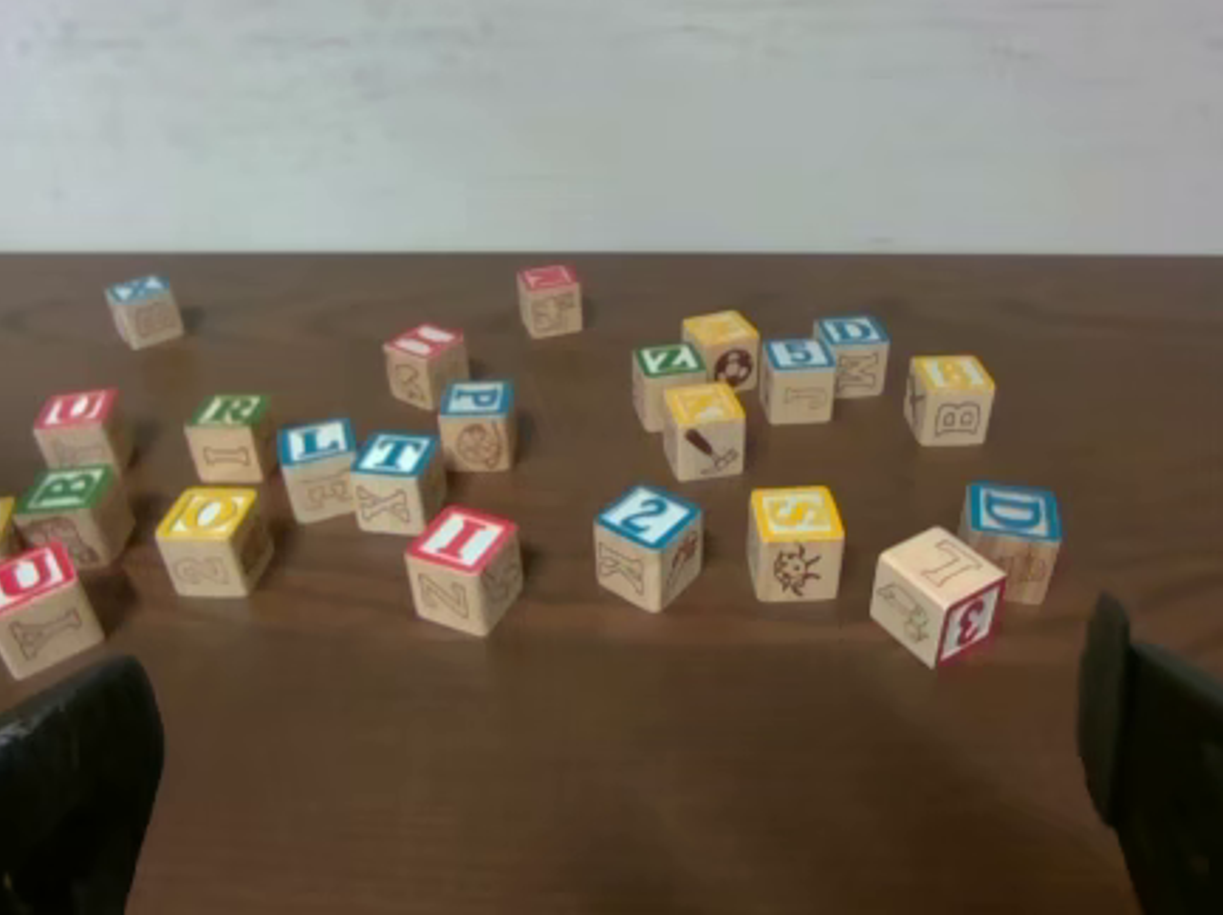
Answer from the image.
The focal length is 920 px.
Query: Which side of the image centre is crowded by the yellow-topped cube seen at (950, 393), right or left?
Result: Right
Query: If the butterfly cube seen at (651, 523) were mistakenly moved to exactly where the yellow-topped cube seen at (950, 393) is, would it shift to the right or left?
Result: Right
